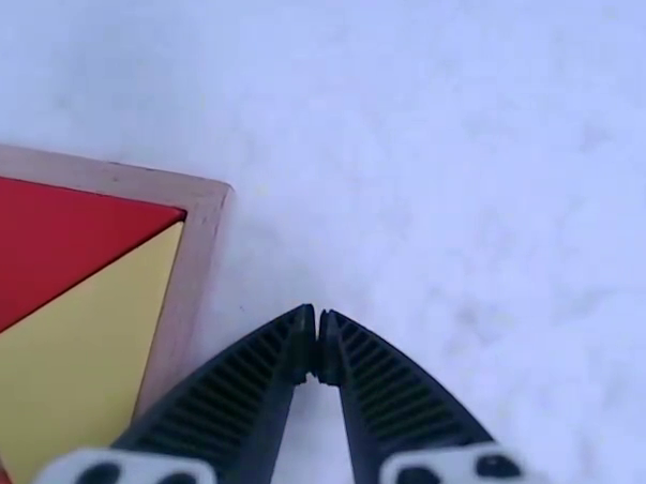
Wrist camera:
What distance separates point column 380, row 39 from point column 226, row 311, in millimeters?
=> 97 mm
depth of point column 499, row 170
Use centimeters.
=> 14.4 cm
